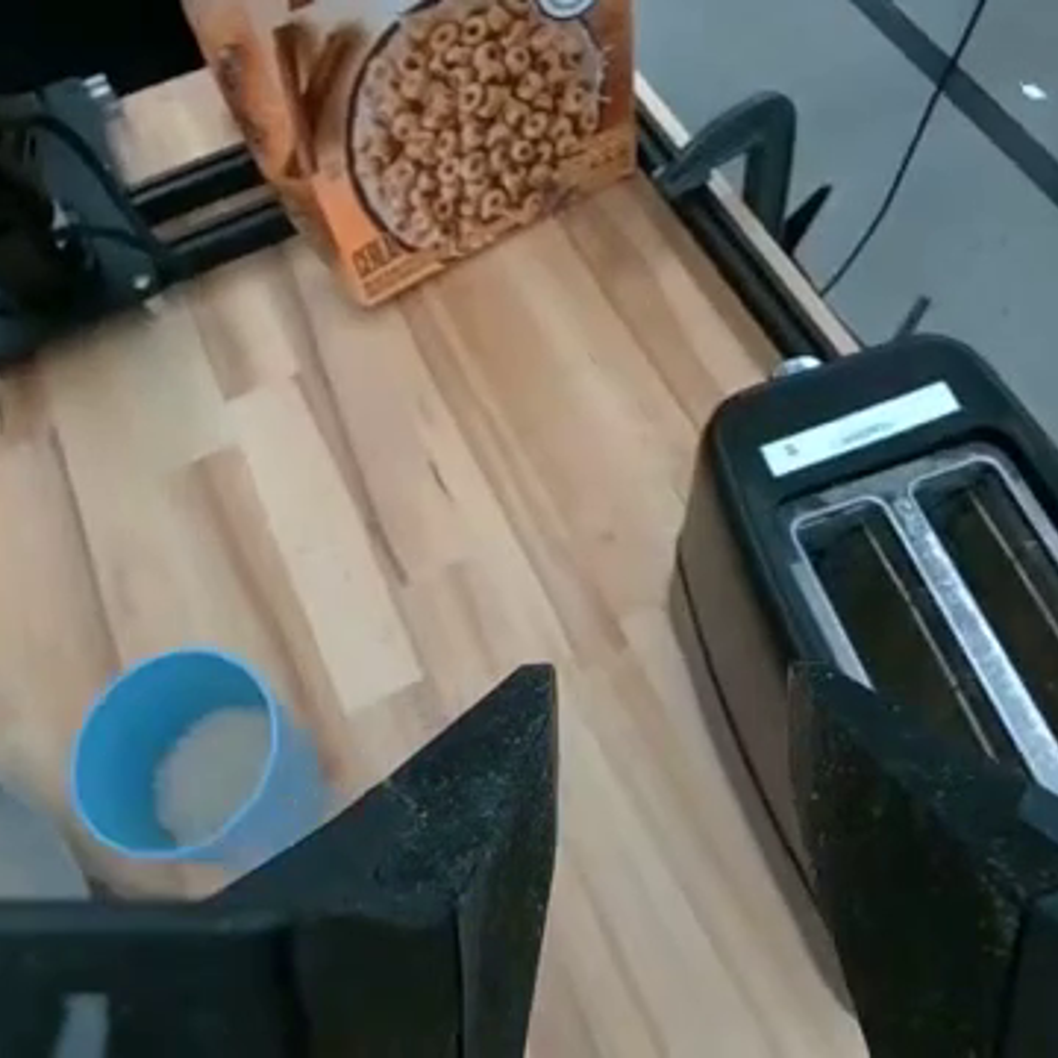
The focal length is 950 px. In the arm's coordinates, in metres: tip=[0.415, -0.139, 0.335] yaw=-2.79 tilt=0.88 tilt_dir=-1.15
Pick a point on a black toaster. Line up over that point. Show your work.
Black toaster: pixel (985, 615)
Where the gripper would land: (674, 973)
Error right in the image ≈ 0.109 m
Error up in the image ≈ 0.100 m
Image right, in the arm's axes = (cos(yaw), sin(yaw)) = (cos(-2.79), sin(-2.79)) = (-0.939, -0.344)
Image up, in the arm's axes = (-sin(yaw), cos(yaw)) = (0.344, -0.939)
Move = error right × image right + error up × image up = 0.109 × (-0.939, -0.344) + 0.100 × (0.344, -0.939) = (-0.068, -0.131) m
New position = tip + move = (0.415, -0.139) + (-0.068, -0.131) = (0.347, -0.270) m
Length of the move = √((-0.068)² + (-0.131)²) = 0.148 m
Lined up to begin with (within 0.02 m)? 0.148 ≥ 0.02, so no
